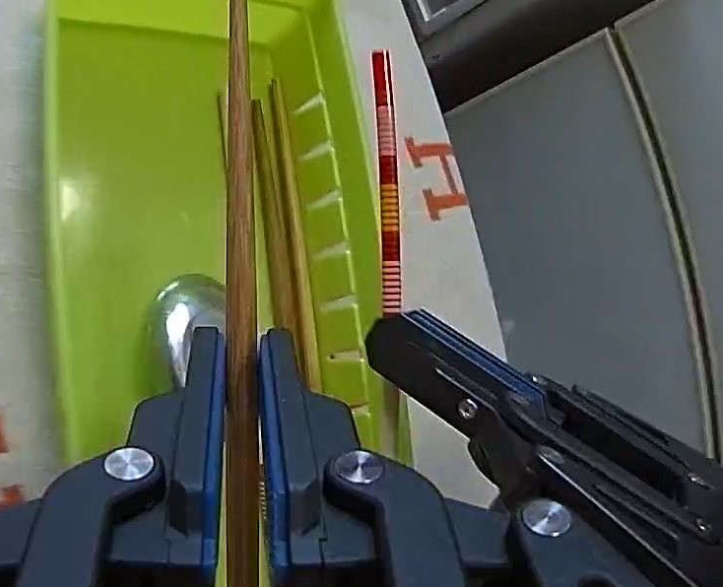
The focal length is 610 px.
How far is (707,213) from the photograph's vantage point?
535mm

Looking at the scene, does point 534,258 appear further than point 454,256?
Yes

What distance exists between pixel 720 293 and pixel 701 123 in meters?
0.166

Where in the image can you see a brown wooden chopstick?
(237, 159)

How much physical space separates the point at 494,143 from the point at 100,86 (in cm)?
55.3

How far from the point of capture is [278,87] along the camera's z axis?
25.0 cm

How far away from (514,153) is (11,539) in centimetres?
67.1

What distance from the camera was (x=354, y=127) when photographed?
22.4cm

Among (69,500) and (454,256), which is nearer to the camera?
(69,500)

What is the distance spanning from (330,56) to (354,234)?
0.238ft

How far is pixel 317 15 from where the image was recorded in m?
0.233

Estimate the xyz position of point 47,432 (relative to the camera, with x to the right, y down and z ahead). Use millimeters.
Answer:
(-102, 50, 181)

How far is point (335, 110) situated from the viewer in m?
0.232

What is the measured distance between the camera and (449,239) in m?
0.314

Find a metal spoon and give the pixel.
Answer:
[178, 321]

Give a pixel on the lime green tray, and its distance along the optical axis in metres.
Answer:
[125,79], 0.211 metres

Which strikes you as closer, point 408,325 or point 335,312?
point 408,325

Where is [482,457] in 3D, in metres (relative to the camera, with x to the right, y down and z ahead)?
(0.033, 0.044, 0.156)

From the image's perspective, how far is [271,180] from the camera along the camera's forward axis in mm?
243

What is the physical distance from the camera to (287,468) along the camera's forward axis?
86 millimetres
